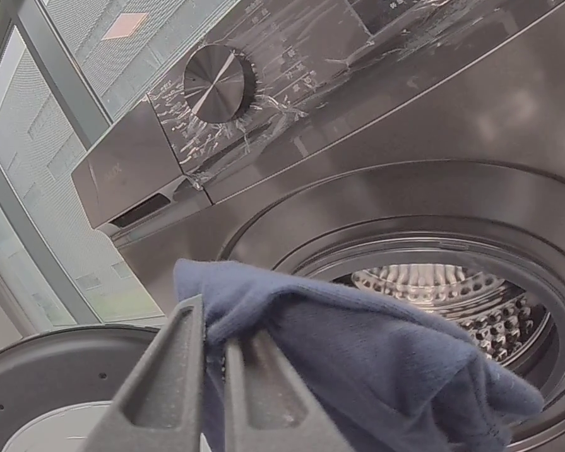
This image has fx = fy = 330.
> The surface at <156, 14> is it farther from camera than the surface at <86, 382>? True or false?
true
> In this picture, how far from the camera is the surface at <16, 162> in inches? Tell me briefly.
Roughly 73.3 inches.
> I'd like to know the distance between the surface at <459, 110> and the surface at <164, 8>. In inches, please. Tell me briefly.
roughly 45.7 inches
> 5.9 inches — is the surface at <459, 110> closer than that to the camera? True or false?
false
